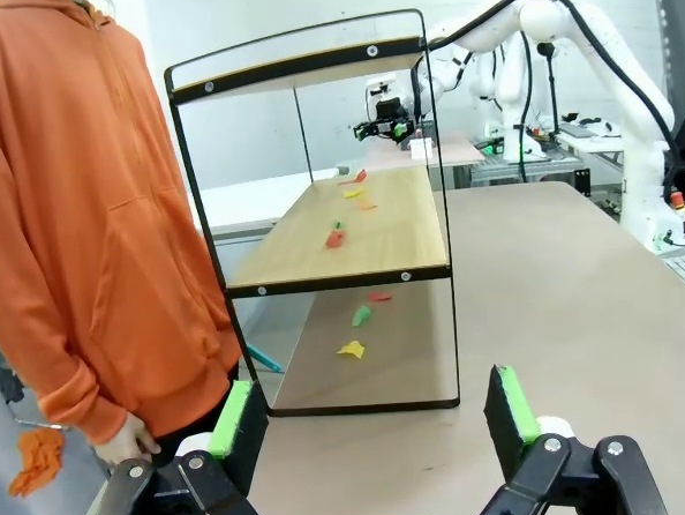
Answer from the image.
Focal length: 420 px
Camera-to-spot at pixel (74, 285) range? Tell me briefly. Close to 44.1 cm.
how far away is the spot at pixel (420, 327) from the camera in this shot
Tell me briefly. Roughly 54.4 cm.
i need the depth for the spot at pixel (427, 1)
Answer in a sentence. That's 302.5 cm.
